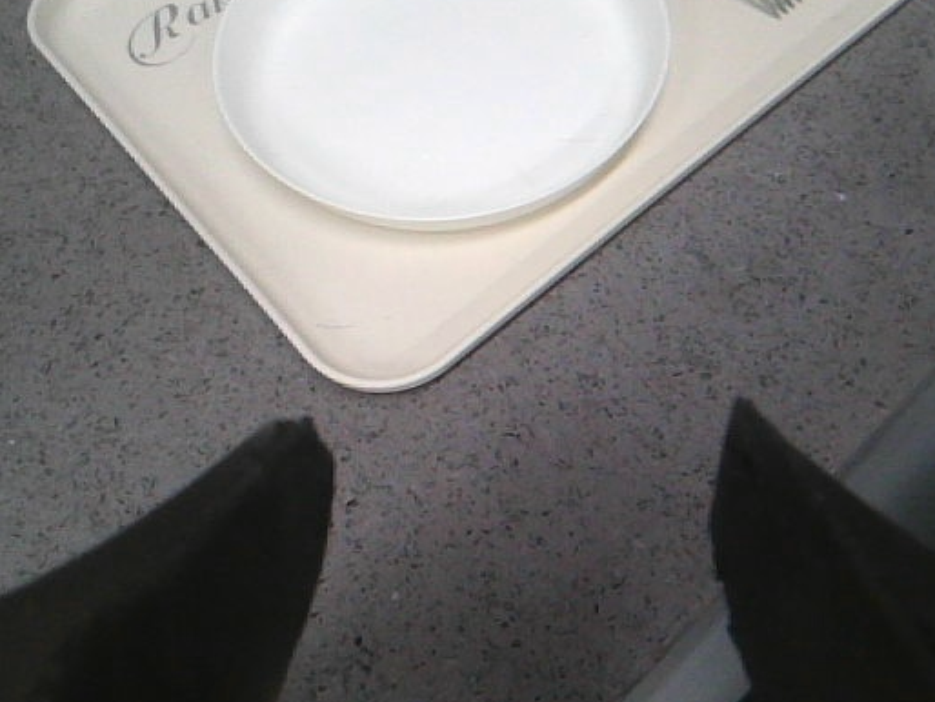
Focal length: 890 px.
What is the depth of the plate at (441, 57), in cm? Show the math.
Physical size ≈ 18.4 cm
Edges: (213, 57), (668, 57)
Apparent size = 668 - 213 = 455 px
Distance from the camera = focal length × physical size / apparent size = 890 × 18.4 / 455 = 36.0 cm
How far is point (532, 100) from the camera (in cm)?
36.5
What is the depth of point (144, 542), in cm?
8.4
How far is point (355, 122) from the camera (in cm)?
36.3
